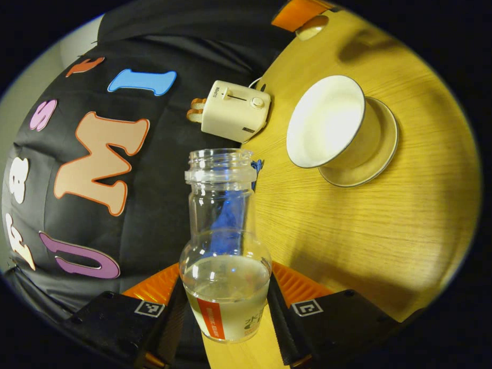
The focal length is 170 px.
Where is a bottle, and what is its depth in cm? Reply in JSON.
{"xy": [225, 260], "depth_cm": 9.1}
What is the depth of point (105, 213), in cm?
43.8
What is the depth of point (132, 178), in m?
0.469
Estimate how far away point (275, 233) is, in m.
0.225
